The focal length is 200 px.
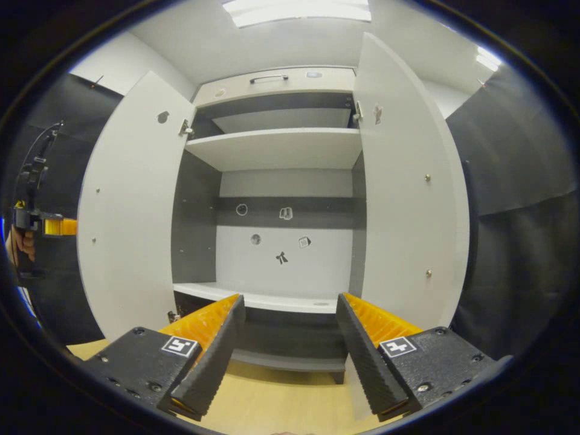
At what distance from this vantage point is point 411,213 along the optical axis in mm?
174

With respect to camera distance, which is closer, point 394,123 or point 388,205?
point 394,123

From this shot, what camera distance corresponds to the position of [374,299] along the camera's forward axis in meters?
0.262

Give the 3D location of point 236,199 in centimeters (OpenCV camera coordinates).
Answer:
(-19.3, -7.4, 67.9)

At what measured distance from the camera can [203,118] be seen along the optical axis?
19.26 inches

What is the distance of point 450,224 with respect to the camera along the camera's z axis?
4.15 inches

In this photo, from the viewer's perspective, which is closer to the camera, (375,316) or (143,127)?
(375,316)

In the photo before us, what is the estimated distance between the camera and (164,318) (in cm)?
35.6

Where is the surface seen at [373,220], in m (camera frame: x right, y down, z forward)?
(0.143, 0.005, 0.310)

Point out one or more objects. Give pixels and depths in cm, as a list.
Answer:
- shoe cabinet (276, 148): 48.1 cm

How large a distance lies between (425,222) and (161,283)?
533 millimetres

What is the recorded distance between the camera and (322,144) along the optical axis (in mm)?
446

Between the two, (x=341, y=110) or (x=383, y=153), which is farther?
(x=341, y=110)

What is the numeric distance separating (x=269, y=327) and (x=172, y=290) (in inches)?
12.70

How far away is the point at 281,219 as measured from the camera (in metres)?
0.652

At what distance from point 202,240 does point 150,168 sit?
320 mm

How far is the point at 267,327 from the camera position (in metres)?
0.516

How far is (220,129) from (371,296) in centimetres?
70.6
